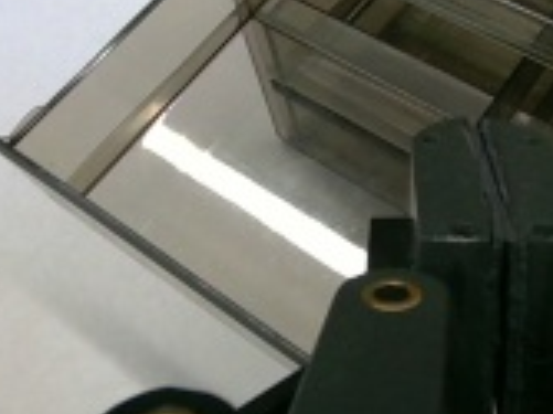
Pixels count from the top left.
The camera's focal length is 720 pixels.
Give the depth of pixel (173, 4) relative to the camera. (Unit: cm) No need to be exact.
Close to 16 cm.
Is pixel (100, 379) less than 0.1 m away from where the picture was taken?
no
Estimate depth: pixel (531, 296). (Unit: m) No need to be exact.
Depth: 0.08 m.
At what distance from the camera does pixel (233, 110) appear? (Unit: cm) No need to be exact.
Its depth is about 26 cm.
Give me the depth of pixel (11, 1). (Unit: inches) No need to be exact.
That's 12 in.
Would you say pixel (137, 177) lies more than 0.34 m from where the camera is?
no
